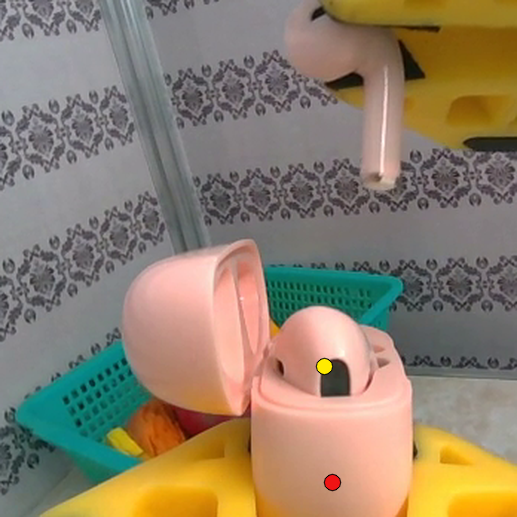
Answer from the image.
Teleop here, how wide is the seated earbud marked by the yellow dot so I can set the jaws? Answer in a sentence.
That'd be about 1.3 centimeters.

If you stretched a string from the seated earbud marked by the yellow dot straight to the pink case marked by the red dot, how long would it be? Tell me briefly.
Close to 1.3 centimeters.

